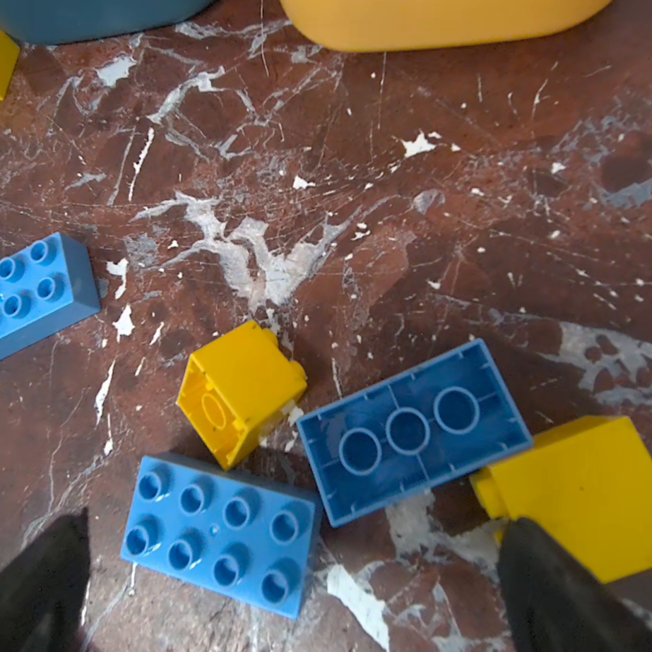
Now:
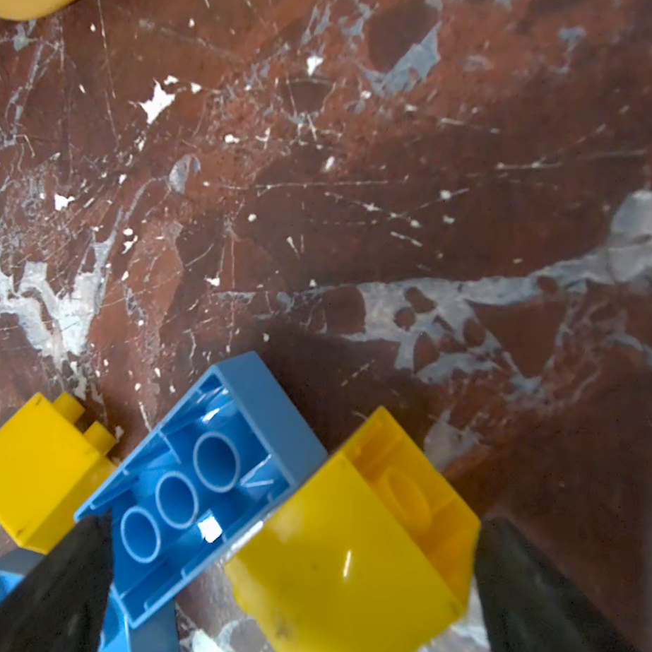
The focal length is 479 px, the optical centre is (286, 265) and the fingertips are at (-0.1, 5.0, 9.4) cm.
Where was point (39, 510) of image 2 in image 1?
[252, 415]
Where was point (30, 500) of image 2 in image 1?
[247, 405]
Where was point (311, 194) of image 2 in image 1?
[535, 250]
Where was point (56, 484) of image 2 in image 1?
[269, 399]
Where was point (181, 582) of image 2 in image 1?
[388, 499]
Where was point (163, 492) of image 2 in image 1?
[395, 422]
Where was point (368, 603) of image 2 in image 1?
[621, 524]
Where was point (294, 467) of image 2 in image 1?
[525, 425]
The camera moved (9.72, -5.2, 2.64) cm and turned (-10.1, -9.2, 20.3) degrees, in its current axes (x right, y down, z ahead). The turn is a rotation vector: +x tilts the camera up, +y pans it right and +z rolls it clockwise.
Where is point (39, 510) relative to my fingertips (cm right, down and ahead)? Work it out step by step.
Match in image 1: (252, 415)
Lens distortion: small
Without the rotation = (252, 415) rotated by (10.1, 9.2, -20.3) degrees = (366, 318)
Disparity in x = 366 - 39 = 327 px
Pixels from centre = 366 - 286 = 80 px
Depth = (focal length * move right - pixels from centre * move ahead) / disparity = (479 * 9.72 - 80 * 2.64) / 327 = (4655.88 - 211.2) / 327 = 4444.68 / 327 = 13.6 cm
Right of the camera ~ -7.0 cm
Down from the camera ~ 6.5 cm
From the fingertips = (right, down, depth) - fingertips = (-7.0, 6.5, 13.6) - (-0.1, 5.0, 9.4) = (-6.9, 1.5, 4.2) cm
Would the fingertips close on that exact spot? no
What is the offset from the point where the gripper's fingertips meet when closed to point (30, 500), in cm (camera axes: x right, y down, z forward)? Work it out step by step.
Match in image 1: (247, 405)
Lens distortion: small
Without the rotation = (247, 405) rotated by (10.1, 9.2, -20.3) degrees = (358, 310)
Disparity in x = 358 - 30 = 328 px
Pixels from centre = 358 - 286 = 72 px
Depth = (focal length * move right - pixels from centre * move ahead) / disparity = (479 * 9.72 - 72 * 2.64) / 328 = (4655.88 - 190.08) / 328 = 4465.8 / 328 = 13.6 cm
Right of the camera ~ -7.3 cm
Down from the camera ~ 6.2 cm
From the fingertips = (right, down, depth) - fingertips = (-7.3, 6.2, 13.6) - (-0.1, 5.0, 9.4) = (-7.2, 1.2, 4.2) cm
Would the fingertips close on that exact spot? no
